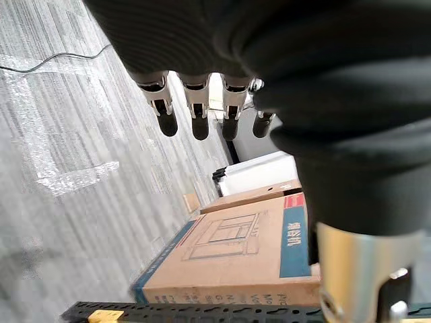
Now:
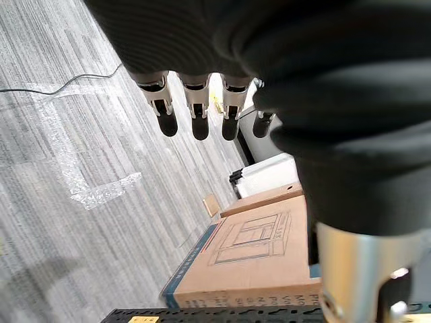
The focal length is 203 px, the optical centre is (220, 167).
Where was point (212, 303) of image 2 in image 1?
[182, 300]
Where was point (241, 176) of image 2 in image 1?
[224, 174]
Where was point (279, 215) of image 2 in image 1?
[257, 215]
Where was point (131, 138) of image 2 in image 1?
[111, 125]
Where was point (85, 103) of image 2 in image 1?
[62, 83]
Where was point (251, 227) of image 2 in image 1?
[229, 225]
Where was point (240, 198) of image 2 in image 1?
[221, 196]
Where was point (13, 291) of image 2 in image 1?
out of view
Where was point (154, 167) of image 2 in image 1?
[134, 158]
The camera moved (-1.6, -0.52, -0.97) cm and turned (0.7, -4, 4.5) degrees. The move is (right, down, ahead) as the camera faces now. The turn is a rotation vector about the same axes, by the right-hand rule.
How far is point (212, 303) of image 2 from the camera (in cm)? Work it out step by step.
Same point in image 1: (182, 300)
Lens distortion: small
Corrected for the turn = (182, 300) rotated by (-0.7, 4, -4.5) degrees = (207, 304)
Parallax in x = 207 - 212 = -5 px, too small to triangulate
Estimated depth ≈ 60.7 cm
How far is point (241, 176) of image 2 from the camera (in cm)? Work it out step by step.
Same point in image 1: (224, 174)
Lens distortion: small
Corrected for the turn = (224, 174) rotated by (-0.7, 4, -4.5) degrees = (239, 176)
Parallax in x = 239 - 241 = -2 px, too small to triangulate
Estimated depth ≈ 138.3 cm
